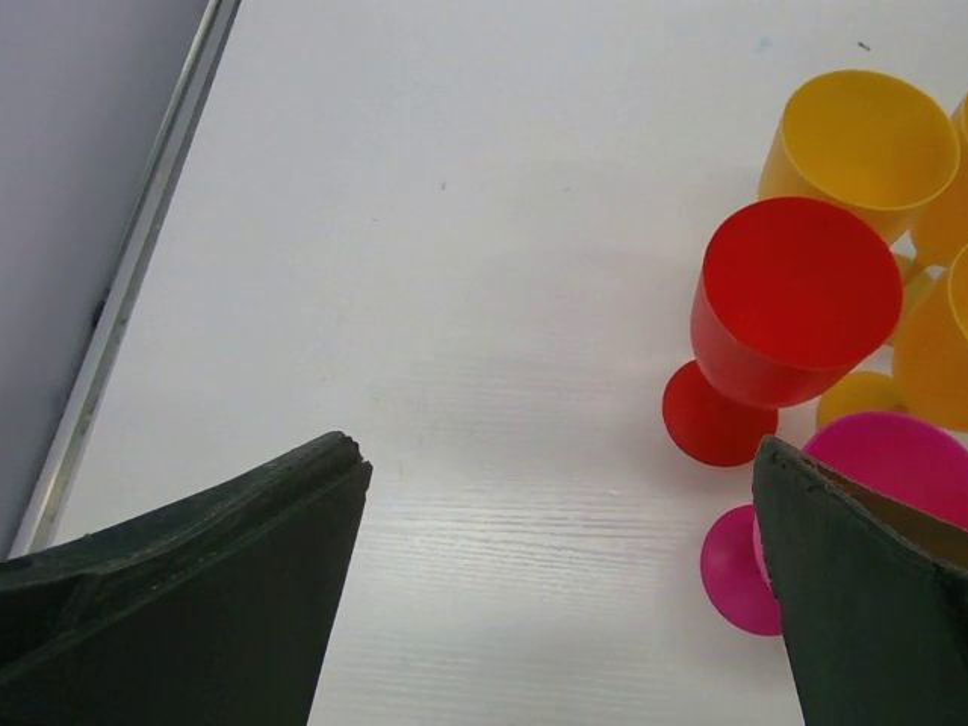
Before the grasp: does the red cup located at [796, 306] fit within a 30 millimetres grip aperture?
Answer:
No.
